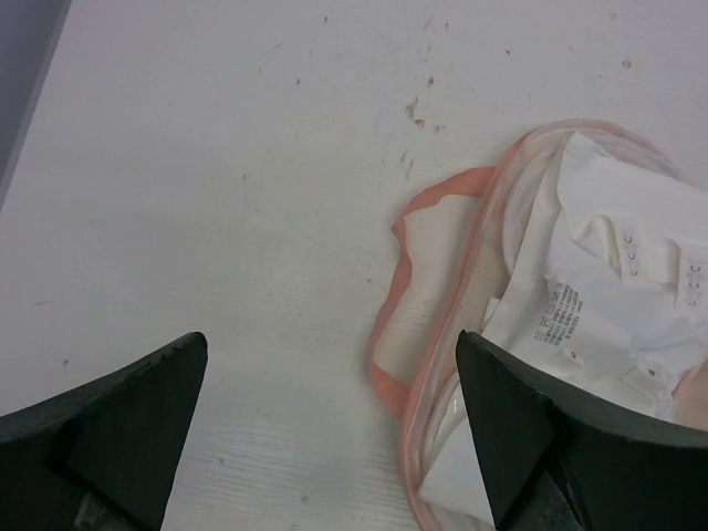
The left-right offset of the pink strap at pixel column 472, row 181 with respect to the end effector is 93 mm to the right.
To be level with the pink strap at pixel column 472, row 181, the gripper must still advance 183 mm.
